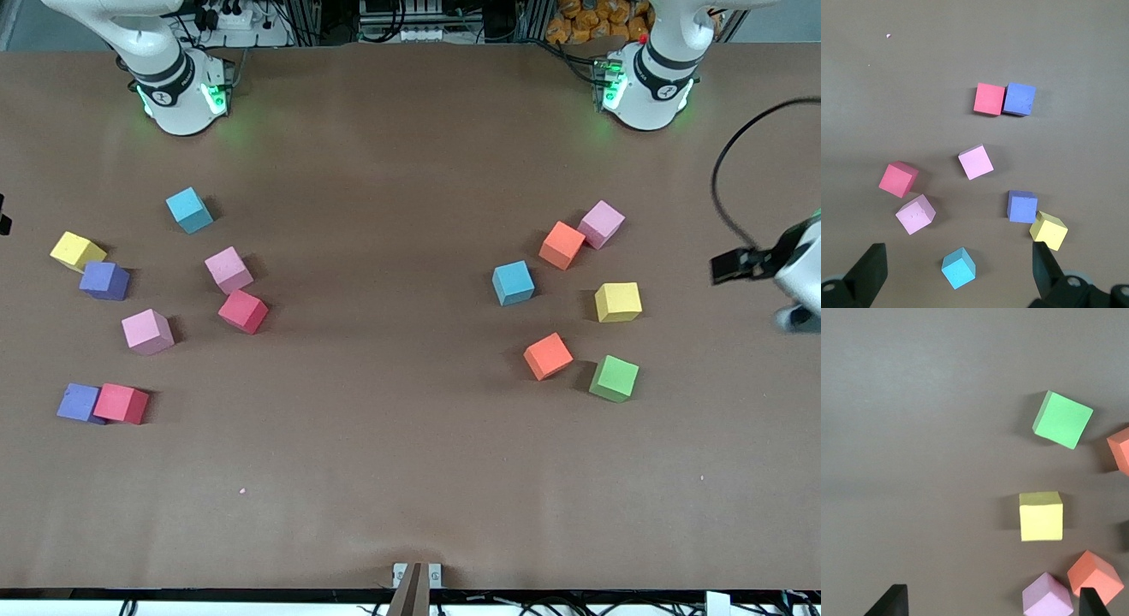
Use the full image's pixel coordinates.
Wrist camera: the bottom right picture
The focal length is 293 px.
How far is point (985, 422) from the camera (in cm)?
45.7
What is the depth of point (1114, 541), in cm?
52.3
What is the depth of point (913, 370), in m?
0.43
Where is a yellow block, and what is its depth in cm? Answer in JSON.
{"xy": [1040, 516], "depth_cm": 44.2}
